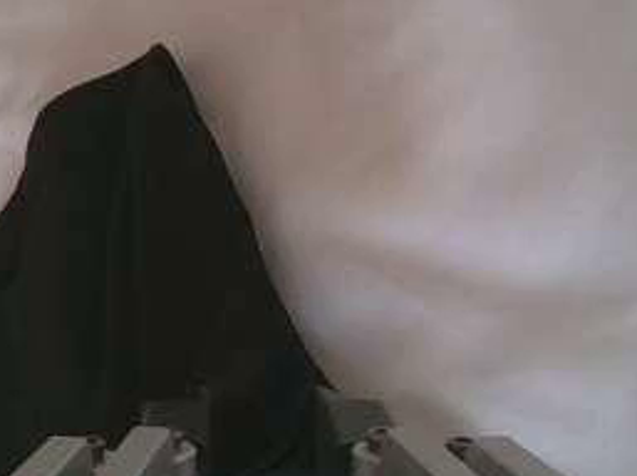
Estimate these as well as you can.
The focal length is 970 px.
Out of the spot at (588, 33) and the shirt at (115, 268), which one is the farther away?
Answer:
The shirt at (115, 268).
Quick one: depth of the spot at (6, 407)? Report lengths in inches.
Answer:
About 13.8 inches.
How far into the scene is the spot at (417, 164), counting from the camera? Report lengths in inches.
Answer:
About 10.5 inches.
